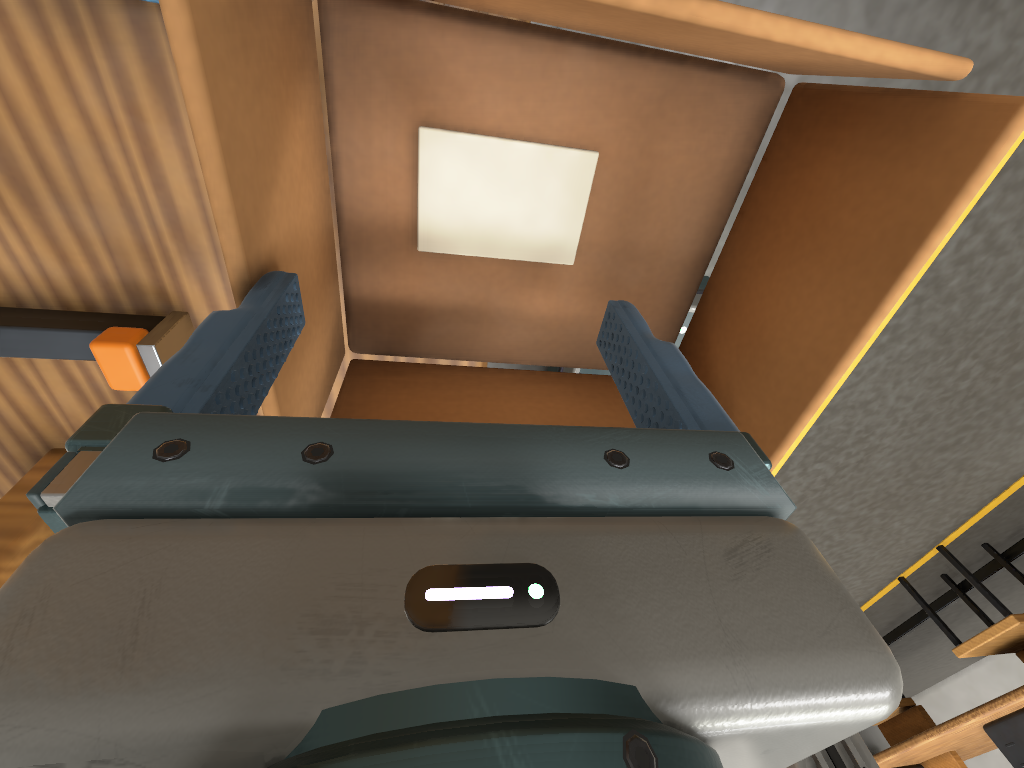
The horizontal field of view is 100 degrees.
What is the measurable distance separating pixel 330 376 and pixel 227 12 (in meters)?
0.158

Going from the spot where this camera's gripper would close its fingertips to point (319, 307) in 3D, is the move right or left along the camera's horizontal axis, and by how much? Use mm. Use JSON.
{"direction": "left", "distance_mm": 74}

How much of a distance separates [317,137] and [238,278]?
0.098 m

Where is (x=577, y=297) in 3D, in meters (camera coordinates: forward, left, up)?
(0.267, -0.041, 0.054)

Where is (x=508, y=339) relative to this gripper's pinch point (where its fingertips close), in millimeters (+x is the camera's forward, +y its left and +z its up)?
(119, -17, 2)

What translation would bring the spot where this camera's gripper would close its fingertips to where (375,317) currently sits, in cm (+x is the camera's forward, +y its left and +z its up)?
(10.0, 6.4, 1.3)

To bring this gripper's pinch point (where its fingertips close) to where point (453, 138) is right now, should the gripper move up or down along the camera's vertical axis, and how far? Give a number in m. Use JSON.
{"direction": "up", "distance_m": 0.090}

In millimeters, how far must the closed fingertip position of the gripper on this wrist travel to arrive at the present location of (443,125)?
107

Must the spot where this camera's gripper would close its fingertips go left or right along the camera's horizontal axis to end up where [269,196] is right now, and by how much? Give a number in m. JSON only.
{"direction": "left", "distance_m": 0.061}

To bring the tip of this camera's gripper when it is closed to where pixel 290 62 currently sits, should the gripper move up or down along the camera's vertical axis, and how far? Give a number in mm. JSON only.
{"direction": "up", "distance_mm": 88}

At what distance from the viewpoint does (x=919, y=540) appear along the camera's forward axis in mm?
2588

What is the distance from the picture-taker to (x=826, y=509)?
2245mm

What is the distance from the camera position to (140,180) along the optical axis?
14.70 inches

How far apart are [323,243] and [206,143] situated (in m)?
0.101

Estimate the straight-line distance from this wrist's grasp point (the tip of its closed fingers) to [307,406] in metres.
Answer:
0.092

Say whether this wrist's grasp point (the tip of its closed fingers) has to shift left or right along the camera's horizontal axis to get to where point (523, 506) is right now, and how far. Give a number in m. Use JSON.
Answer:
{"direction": "right", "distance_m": 0.021}

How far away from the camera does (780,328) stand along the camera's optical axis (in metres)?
0.208

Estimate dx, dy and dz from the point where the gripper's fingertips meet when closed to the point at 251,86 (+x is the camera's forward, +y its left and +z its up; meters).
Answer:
(-0.035, 0.057, 0.060)

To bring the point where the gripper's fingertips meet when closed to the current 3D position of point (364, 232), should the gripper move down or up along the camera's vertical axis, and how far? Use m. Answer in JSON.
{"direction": "up", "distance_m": 0.054}

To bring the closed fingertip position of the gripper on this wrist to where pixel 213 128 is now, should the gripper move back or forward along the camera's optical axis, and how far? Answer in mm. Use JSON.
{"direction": "back", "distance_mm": 53}
